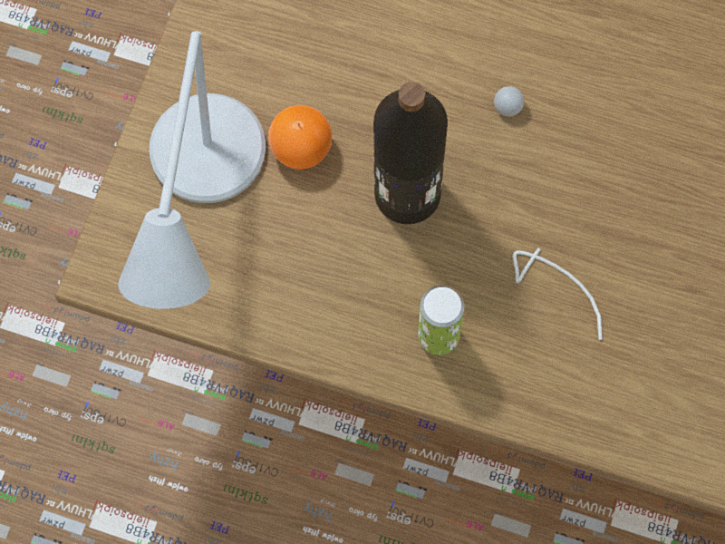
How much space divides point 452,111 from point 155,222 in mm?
522

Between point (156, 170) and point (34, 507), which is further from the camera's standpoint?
point (34, 507)

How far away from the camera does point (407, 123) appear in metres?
1.88

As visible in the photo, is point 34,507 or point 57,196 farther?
point 57,196

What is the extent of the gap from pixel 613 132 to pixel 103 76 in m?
1.12

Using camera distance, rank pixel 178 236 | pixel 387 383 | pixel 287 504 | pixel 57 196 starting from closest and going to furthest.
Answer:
pixel 178 236
pixel 387 383
pixel 287 504
pixel 57 196

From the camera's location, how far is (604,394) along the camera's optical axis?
2058mm

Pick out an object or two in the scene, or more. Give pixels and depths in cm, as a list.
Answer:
- bottle (409,153): 191.0 cm
- ball (508,101): 214.6 cm

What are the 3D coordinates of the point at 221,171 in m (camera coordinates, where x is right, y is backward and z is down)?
(-0.185, -2.141, -0.132)

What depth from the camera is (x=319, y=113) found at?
2.12m

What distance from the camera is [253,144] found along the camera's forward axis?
7.061 ft

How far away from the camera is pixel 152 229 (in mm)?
1833

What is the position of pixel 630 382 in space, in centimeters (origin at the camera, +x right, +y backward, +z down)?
(33.9, -206.3, 14.0)

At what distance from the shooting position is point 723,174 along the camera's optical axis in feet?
7.05

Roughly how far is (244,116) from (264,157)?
0.206 ft

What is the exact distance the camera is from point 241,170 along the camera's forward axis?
2141 millimetres

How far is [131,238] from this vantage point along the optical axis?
213.1 centimetres

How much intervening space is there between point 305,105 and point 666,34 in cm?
50.7
